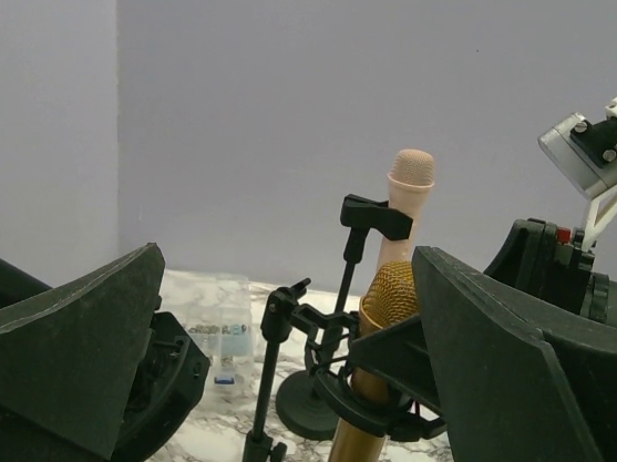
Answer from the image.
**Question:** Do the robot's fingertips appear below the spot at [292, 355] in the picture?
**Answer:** No.

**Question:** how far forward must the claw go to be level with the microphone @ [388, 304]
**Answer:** Approx. 1.3 in.

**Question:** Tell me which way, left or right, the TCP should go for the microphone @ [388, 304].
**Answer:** Right, judging by the image.

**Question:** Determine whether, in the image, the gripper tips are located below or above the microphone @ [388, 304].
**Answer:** The gripper tips appear above the microphone @ [388, 304] in the image.

